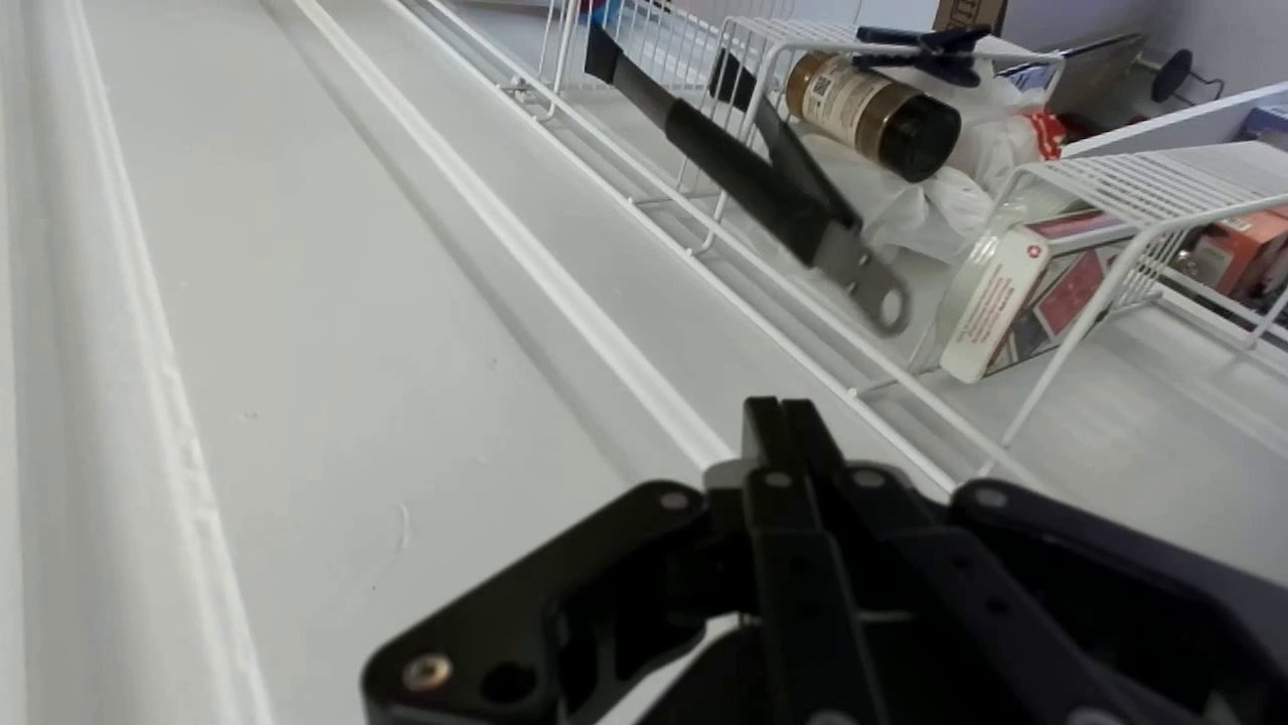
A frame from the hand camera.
Give me a length estimate for the spice jar at pixel (855, 106). [cm]

10.8 cm

Which one is more in the foreground, the higher rack at pixel (1156, 181) or the white plastic bag at pixel (917, 191)?

the higher rack

Which has the lower depth value, the spice jar at pixel (855, 106) or the tin box at pixel (1007, 301)?

the tin box

If you stretched a string from the spice jar at pixel (855, 106) straight to the higher rack at pixel (1156, 181), how long would it be, in cm?

16.0 cm

